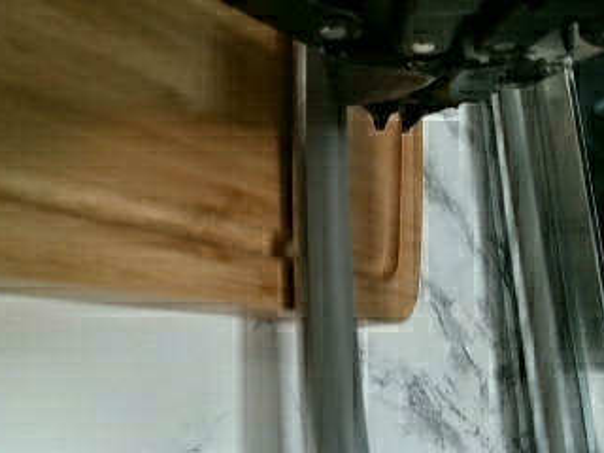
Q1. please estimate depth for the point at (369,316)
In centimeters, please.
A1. 19.2 cm.

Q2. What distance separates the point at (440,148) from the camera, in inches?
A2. 11.7 in from the camera.

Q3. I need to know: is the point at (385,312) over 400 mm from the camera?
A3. No

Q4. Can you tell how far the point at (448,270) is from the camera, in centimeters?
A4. 27.9 cm or so.

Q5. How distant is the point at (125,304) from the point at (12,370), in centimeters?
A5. Roughly 2.9 cm in a straight line.

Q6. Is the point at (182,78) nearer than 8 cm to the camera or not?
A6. No

